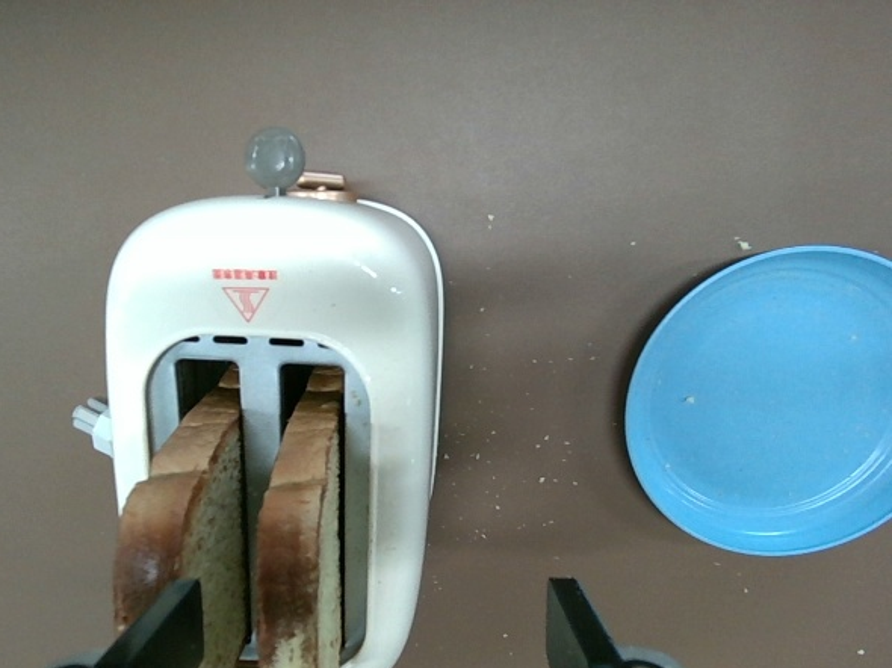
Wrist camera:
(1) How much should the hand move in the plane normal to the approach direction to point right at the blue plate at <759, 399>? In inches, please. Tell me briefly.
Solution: Move 9.1 inches to the right and 1.0 inches up.
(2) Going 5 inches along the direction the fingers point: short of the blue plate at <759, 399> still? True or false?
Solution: true
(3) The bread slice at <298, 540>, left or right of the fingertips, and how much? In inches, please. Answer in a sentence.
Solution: The side-to-side move that centers the gripper on the bread slice at <298, 540> is 0.9 inches to the left.
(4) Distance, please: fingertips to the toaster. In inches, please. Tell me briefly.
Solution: Distance from the fingertips to the toaster: 4.4 inches.
